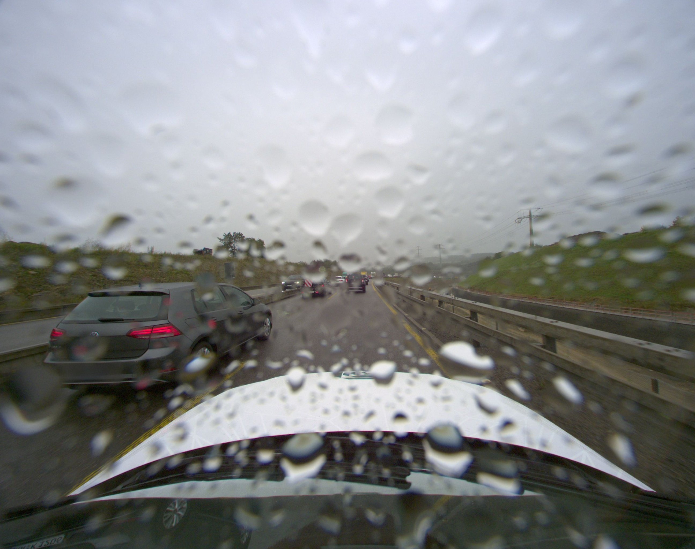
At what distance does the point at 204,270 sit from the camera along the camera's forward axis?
125 ft

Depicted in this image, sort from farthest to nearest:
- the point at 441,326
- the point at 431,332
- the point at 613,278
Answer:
the point at 613,278 → the point at 441,326 → the point at 431,332

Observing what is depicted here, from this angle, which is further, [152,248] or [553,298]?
[553,298]

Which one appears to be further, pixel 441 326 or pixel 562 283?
pixel 562 283

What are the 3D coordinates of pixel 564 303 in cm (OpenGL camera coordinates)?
(4473, -630, -5473)

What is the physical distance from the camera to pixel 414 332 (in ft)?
22.6

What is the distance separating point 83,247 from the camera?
2539cm

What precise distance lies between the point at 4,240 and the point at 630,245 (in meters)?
105

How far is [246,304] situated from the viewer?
5204 millimetres

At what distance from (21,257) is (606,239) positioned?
117102 mm

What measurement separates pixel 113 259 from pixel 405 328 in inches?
1241

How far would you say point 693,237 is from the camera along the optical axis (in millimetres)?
51371

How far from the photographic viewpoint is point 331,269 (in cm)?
2119

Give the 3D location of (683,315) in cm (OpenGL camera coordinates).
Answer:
(4598, -580, -3614)

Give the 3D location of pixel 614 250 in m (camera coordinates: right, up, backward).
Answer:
(69.35, 5.87, -68.83)

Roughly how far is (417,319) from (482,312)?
3887 mm

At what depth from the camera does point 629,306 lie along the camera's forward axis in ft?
143

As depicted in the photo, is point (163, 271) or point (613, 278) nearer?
point (163, 271)

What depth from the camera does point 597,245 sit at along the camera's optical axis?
79.0m

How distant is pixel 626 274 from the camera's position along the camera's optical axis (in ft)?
172

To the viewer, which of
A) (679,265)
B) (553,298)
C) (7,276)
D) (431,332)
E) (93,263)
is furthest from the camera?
(553,298)

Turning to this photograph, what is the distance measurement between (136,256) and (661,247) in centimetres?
9279

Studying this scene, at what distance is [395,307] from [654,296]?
55.6 m
